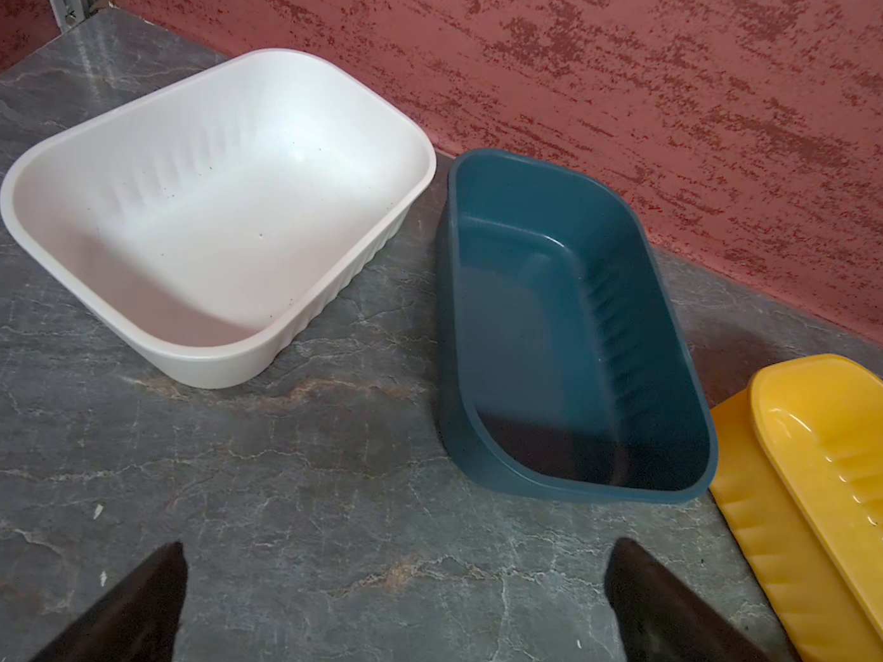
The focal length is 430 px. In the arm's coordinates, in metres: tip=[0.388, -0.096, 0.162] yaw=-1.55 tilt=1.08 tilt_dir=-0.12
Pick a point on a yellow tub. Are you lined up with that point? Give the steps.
Yellow tub: pixel (872, 539)
Where the gripper would land, going straight down: (311, 604)
Offset right in the picture ~ 0.416 m
Offset up in the picture ~ 0.040 m
Picture right, in the arm's axes = (cos(yaw), sin(yaw)) = (cos(-1.55), sin(-1.55)) = (0.021, -1.000)
Picture up, in the arm's axes = (-sin(yaw), cos(yaw)) = (1.000, 0.021)
Move = offset right * picture right + offset up * picture up = 0.416 * (0.021, -1.000) + 0.040 * (1.000, 0.021) = (0.049, -0.415) m
Goal = tip + move = (0.388, -0.096) + (0.049, -0.415) = (0.437, -0.511) m
Distance to move = sqrt(0.049**2 + (-0.415)**2) = 0.418 m
Lined up (within 0.02 m)? 0.418 >= 0.02, so no
